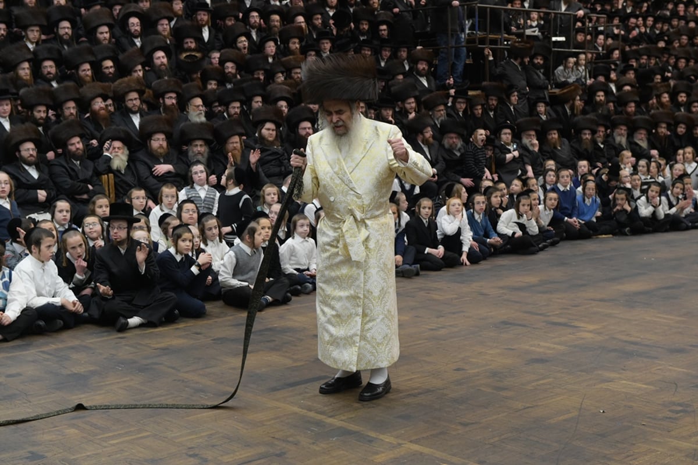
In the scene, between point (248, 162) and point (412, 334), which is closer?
point (412, 334)

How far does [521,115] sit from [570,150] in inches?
38.5

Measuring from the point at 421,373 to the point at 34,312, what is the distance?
3.15 metres

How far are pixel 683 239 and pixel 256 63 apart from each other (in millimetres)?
6228

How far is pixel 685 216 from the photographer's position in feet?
45.0

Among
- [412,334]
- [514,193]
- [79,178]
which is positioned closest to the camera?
[412,334]

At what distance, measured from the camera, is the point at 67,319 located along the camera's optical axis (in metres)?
7.48

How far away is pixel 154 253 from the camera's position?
8.27 metres

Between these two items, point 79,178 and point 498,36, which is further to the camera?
point 498,36

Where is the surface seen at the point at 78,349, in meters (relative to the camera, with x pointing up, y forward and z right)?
(-0.84, 6.84, -1.95)

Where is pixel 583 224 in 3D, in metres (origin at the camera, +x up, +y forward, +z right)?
(0.11, 12.52, 3.09)

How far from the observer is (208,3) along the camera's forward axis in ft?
46.8

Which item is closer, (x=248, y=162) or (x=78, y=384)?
(x=78, y=384)

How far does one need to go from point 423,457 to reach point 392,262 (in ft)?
4.61

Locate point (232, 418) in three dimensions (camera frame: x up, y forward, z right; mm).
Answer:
(-994, 5066, -623)

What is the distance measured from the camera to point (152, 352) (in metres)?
6.68

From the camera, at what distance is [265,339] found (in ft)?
23.1

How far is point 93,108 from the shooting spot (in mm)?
11078

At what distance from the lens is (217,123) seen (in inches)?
458

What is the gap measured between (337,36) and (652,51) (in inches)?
304

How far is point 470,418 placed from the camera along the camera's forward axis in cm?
501

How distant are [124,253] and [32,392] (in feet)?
7.43

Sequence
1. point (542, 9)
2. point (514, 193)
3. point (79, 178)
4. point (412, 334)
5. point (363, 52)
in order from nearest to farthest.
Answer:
point (412, 334)
point (79, 178)
point (514, 193)
point (363, 52)
point (542, 9)
